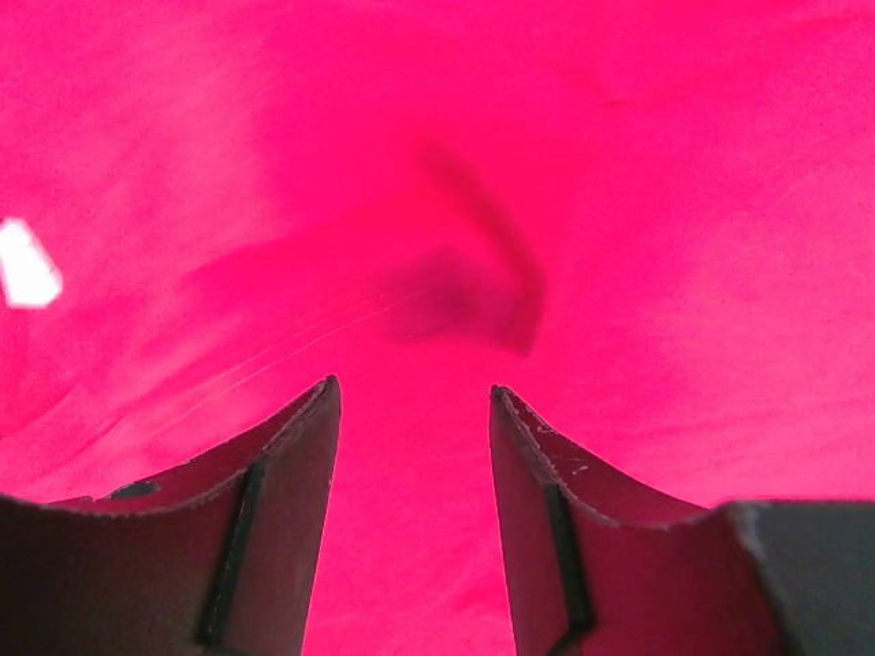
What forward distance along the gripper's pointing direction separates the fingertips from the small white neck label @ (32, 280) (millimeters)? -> 43 millimetres
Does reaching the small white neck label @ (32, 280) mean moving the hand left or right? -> Left
